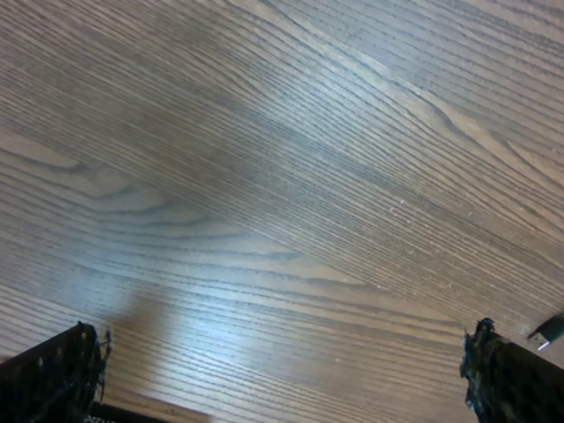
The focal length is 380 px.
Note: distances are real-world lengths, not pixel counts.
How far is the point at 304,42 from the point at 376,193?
0.427ft

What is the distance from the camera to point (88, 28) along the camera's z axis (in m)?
0.261

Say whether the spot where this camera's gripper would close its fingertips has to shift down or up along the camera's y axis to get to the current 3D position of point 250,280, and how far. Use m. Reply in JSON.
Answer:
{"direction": "down", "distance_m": 0.025}

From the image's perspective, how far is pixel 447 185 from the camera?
320mm

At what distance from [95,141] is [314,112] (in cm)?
16.4

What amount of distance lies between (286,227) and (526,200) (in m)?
0.215

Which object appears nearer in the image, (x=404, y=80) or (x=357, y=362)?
(x=404, y=80)

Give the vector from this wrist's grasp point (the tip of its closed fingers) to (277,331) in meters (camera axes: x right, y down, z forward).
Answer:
(-0.004, 0.075, 0.251)

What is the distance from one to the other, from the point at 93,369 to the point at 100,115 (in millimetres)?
230

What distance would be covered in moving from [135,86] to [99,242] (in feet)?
0.411

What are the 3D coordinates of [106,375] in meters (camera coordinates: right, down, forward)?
(-0.157, 0.147, 0.342)

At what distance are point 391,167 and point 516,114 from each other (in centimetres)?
11.1

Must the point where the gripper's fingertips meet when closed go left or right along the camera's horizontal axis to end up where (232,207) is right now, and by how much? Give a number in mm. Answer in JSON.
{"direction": "left", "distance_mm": 41}

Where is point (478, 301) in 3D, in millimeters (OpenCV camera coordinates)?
(187, 85, 357)

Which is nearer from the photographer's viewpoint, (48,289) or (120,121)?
(120,121)

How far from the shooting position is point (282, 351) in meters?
0.353

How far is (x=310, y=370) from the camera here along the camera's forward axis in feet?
1.188

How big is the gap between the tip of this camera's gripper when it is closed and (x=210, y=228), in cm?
22.4

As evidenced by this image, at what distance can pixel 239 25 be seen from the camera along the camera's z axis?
10.59 inches

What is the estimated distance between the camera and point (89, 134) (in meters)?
0.281

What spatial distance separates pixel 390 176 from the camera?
313 mm

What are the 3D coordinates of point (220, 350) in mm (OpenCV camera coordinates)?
(-56, 126, 346)

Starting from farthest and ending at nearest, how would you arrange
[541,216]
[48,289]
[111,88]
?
[541,216], [48,289], [111,88]

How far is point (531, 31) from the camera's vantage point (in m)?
0.289

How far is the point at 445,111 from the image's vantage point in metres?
0.301

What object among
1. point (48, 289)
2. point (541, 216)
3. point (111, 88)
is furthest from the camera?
point (541, 216)

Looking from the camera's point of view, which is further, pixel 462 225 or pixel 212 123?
pixel 462 225
